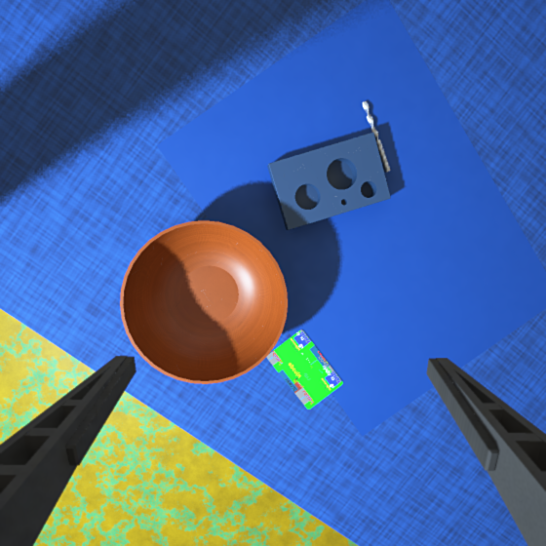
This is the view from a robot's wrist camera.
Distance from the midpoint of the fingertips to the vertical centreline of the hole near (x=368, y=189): 6.1 inches
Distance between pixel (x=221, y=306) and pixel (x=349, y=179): 8.1 inches
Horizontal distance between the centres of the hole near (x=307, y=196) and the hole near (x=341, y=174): 1.8 inches
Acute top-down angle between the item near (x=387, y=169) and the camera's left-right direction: 69 degrees
